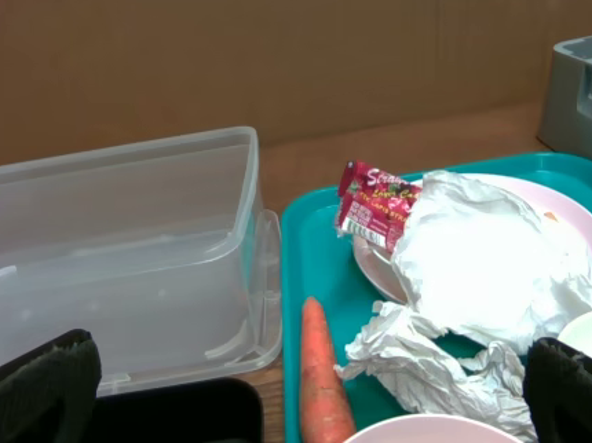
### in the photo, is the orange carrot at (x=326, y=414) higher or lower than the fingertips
Lower.

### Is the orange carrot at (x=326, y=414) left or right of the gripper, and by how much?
Right: 7 mm.

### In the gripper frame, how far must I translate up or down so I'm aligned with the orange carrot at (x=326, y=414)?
Down: 130 mm.

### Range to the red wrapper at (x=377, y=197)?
332 mm.

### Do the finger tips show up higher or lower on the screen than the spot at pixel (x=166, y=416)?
Higher.

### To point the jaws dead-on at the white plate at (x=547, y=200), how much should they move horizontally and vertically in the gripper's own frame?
Right: 198 mm; down: 96 mm.

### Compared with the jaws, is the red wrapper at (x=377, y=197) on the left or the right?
Right.

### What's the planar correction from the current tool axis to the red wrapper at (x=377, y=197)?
Right: 48 mm; down: 74 mm.

